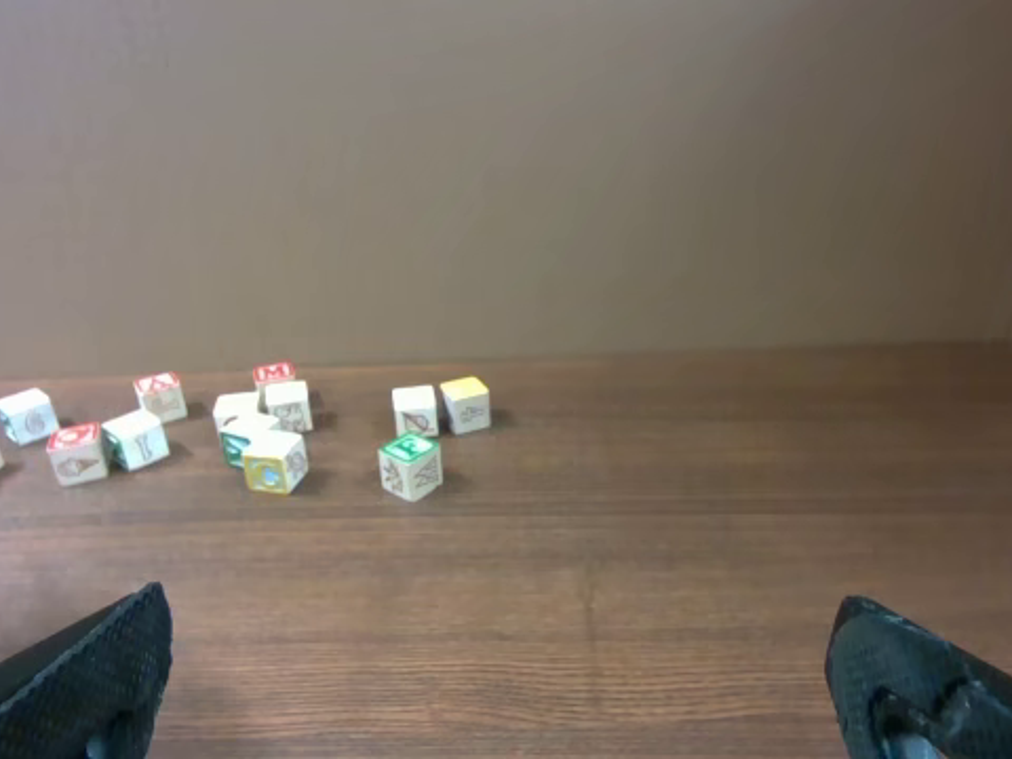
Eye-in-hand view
Dragging the mouse pointer from the pale cube @ <133, 433> to the pale block @ <410, 456> in this image, which way would it move, right or left?
Answer:
Right.
Which of the pale block @ <410, 456> or the P-faced cube @ <26, 410> would come nearer the other if slid leftward in the camera's view?
Answer:
The pale block.
